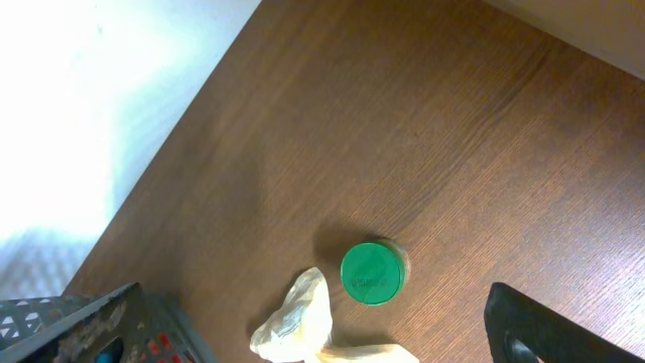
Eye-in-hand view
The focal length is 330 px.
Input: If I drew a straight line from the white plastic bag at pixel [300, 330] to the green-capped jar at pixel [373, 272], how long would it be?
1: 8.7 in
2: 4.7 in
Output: 2
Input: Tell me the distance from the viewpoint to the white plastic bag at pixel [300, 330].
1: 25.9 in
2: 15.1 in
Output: 2
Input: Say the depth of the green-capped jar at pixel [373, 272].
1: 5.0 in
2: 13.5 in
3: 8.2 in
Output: 2
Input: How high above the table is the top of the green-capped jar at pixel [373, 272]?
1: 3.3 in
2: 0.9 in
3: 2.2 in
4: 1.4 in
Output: 1
